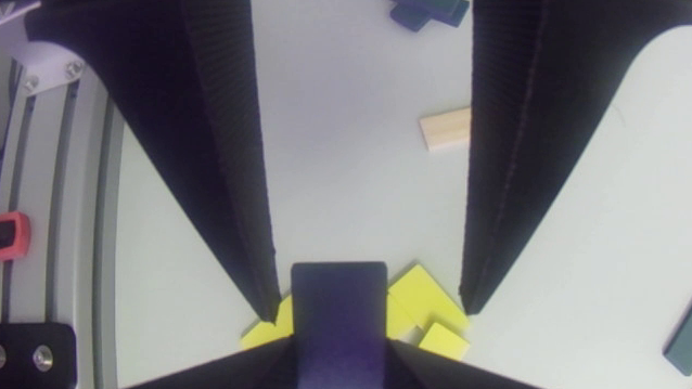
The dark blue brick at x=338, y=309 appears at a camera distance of 124 mm.
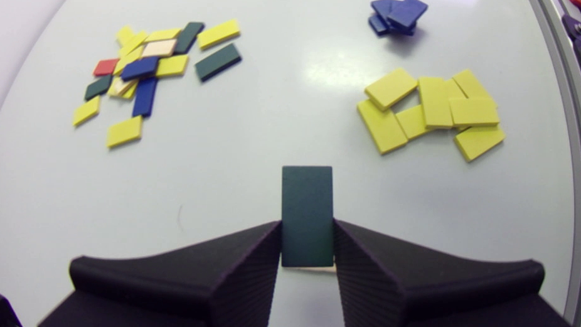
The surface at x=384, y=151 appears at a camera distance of 187 mm.
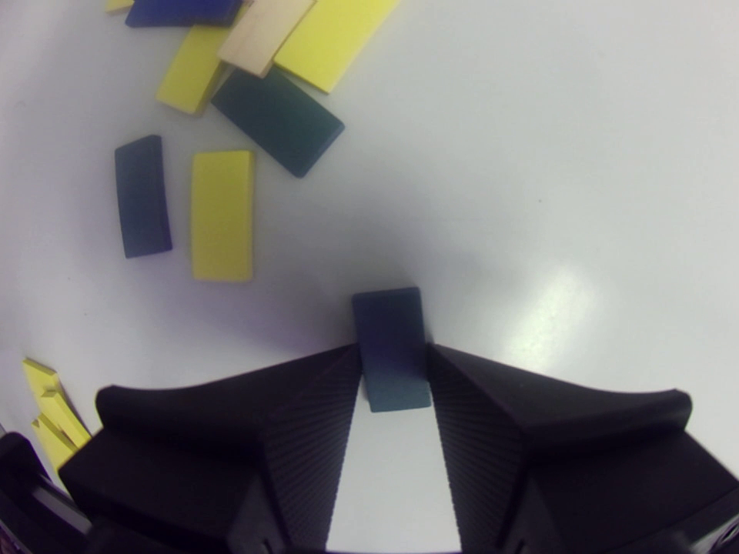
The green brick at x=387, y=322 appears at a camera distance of 119 mm.
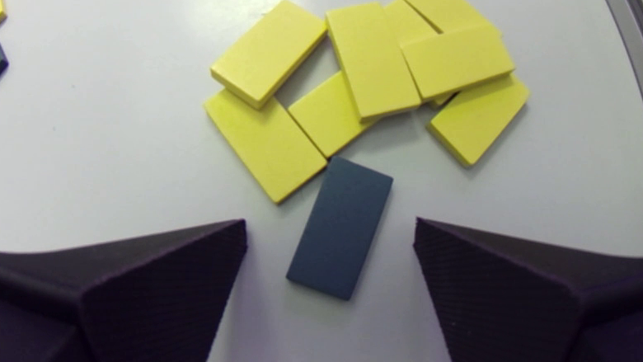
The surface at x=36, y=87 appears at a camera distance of 123 mm.
